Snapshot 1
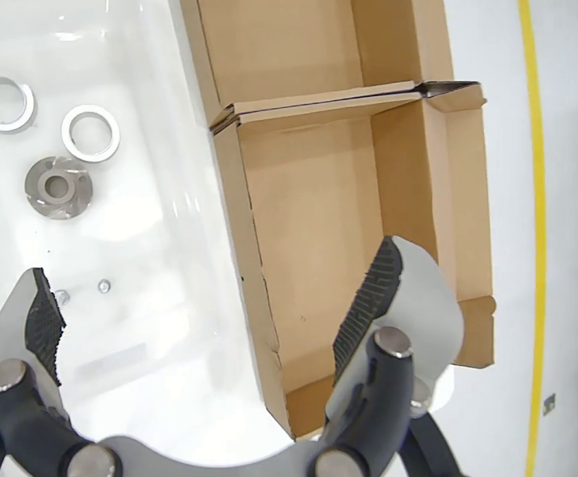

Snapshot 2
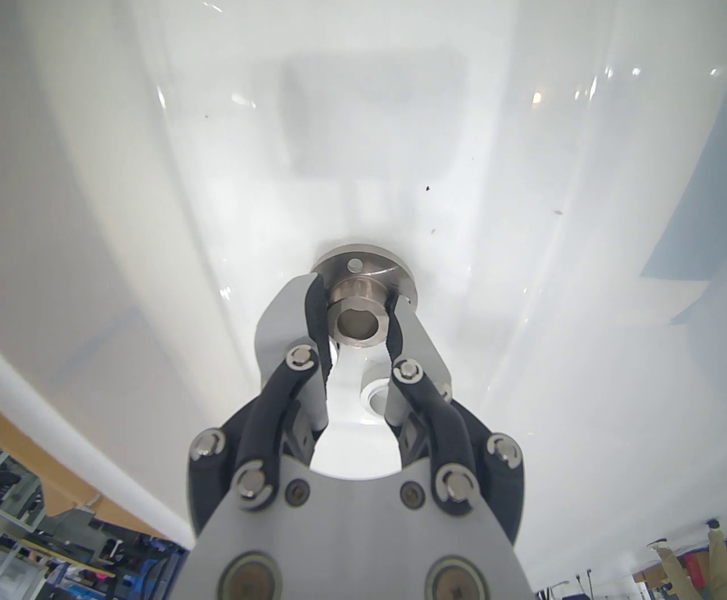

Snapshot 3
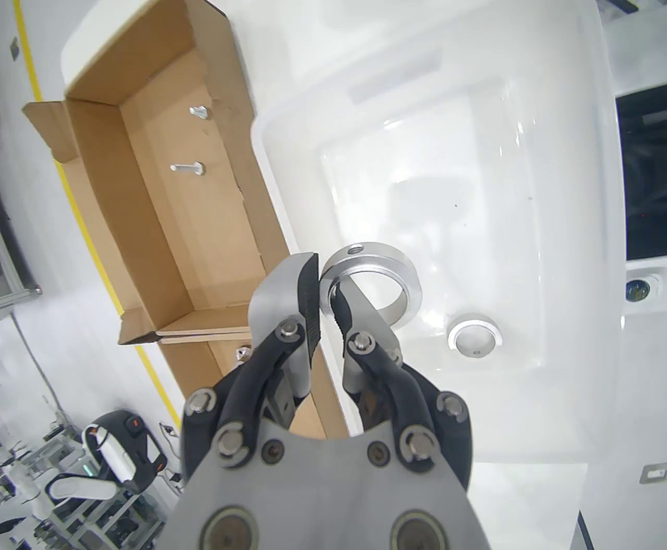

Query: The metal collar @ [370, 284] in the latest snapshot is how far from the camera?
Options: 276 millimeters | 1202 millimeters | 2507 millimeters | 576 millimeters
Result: 276 millimeters
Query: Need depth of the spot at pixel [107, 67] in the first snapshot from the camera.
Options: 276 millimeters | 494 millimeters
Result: 276 millimeters
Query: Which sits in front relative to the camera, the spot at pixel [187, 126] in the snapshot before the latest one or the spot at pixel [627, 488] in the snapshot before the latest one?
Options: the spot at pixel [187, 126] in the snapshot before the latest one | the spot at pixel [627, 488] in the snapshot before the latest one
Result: the spot at pixel [187, 126] in the snapshot before the latest one
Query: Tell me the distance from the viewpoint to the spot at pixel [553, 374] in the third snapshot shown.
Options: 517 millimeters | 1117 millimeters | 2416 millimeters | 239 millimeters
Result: 239 millimeters
